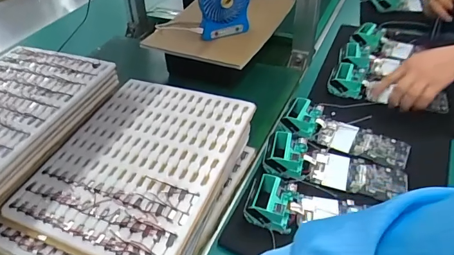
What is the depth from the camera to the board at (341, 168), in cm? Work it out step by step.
Edges: (266, 147), (407, 190)
Actual span across the view: about 22.4 cm
Apparent span = sqrt((407 - 266)^2 + (190 - 147)^2) = 147 px
Focal length: about 370 px
Distance from the camera = focal length * actual span / apparent span = 370 * 22.4 / 147 = 56.4 cm
